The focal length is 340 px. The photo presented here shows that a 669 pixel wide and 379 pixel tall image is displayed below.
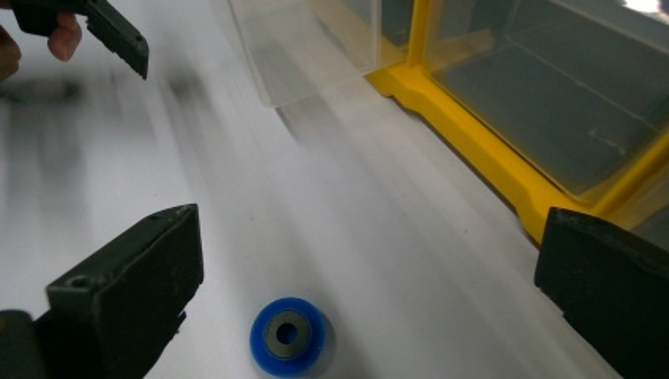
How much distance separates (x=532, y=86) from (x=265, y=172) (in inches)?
5.33

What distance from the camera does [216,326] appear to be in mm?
144

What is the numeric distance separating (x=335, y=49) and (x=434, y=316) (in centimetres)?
14.0

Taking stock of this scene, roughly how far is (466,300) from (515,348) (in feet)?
0.078

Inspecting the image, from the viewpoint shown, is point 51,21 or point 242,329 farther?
point 51,21

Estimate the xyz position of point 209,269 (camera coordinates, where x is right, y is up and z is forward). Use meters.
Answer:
(-0.058, -0.037, 0.160)

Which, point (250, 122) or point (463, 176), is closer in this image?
point (463, 176)

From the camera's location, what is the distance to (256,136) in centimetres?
21.2

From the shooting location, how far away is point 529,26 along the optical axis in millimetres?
130

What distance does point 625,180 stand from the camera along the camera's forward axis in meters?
0.115

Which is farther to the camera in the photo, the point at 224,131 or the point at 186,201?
the point at 224,131

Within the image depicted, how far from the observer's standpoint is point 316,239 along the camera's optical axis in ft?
0.546

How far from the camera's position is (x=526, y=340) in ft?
0.439

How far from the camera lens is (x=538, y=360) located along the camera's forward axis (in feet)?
0.423

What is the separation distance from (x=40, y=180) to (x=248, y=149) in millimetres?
124

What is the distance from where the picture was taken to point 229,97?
23.8 centimetres

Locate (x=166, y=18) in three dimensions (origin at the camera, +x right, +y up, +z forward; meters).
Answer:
(-0.154, 0.158, 0.314)
